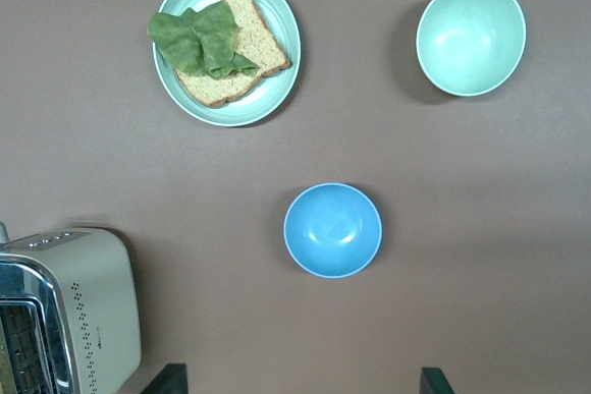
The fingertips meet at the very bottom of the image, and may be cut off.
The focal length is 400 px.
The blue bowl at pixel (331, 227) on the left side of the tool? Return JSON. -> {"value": false}
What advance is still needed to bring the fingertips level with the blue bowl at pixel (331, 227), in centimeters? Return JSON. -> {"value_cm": 43}
